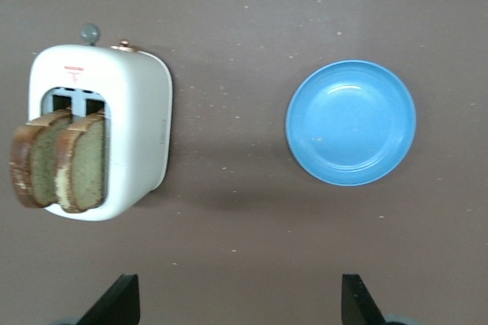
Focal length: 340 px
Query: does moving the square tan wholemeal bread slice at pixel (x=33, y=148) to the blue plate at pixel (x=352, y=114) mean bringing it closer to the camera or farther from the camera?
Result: Farther
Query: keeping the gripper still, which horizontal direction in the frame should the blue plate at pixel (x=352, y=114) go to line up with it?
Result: Left
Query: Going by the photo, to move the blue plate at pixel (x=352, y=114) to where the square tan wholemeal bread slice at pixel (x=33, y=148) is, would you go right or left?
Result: Left
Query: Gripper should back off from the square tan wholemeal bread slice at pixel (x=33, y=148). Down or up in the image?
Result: Down
